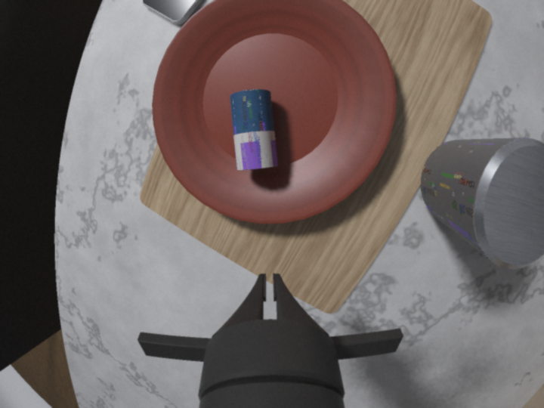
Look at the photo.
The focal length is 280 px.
Distance, the plate at (310, 100) to the can at (490, 196)? (Unit: cm) Tell me briefly. It's about 15.9cm.
Quick one: depth of the battery at (253, 129)? (Unit: cm) Tell me briefly. Maybe 20.5cm.
Camera-to-plate at (310, 100) range? (Unit: cm) Tell me briefly. Somewhere near 22.4cm.
Are the camera and point (207, 151) more than 56cm apart? no
How far does the camera sit from the can at (490, 196)? (Unit: cm) Tell me briefly. Approximately 11.2cm.
